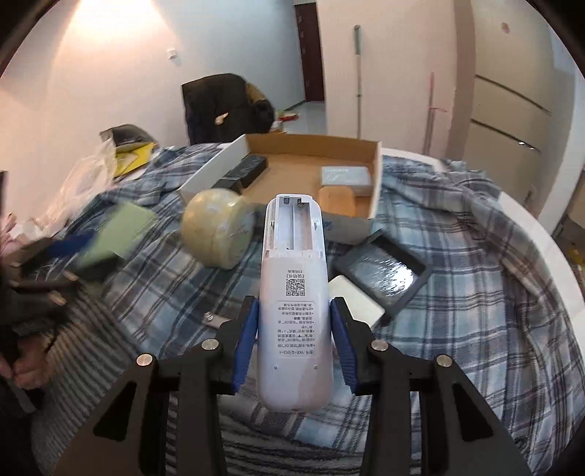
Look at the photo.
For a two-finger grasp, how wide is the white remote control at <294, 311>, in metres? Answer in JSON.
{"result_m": 0.04}
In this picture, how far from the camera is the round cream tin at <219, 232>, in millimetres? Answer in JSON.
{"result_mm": 173}
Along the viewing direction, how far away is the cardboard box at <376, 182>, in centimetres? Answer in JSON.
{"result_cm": 23}
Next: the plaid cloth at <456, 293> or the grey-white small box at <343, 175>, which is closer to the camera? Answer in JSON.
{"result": "plaid cloth"}
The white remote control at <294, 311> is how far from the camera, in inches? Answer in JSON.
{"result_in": 4}
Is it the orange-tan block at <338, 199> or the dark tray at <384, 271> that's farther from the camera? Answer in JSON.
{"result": "orange-tan block"}
